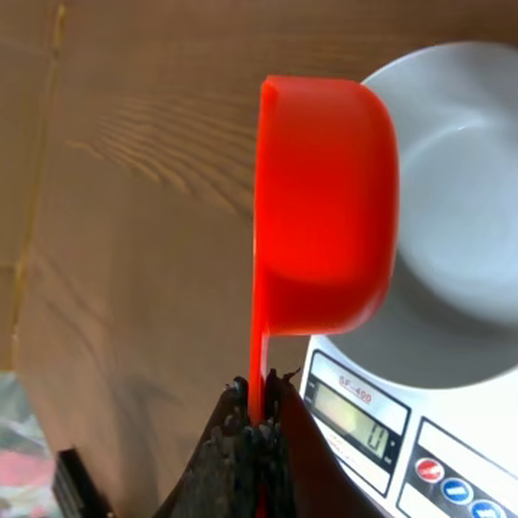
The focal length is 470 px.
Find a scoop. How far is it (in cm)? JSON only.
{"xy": [325, 196], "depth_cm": 8.9}
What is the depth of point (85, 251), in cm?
63.1
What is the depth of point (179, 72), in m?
0.47
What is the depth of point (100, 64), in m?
0.63
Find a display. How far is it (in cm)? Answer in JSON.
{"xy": [360, 426], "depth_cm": 25.5}
